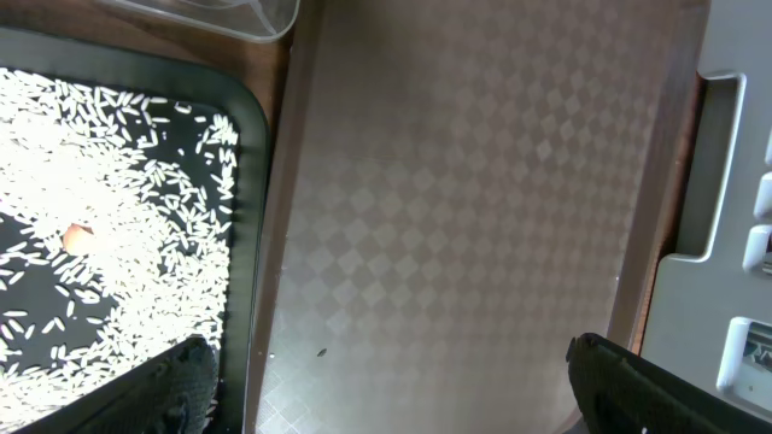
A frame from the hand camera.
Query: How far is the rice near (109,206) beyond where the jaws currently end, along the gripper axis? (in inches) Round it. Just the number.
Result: 3
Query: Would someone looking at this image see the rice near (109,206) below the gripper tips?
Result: no
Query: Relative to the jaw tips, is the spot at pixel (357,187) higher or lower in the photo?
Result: higher
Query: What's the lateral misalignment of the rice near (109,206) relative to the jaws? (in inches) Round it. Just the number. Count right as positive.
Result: -5
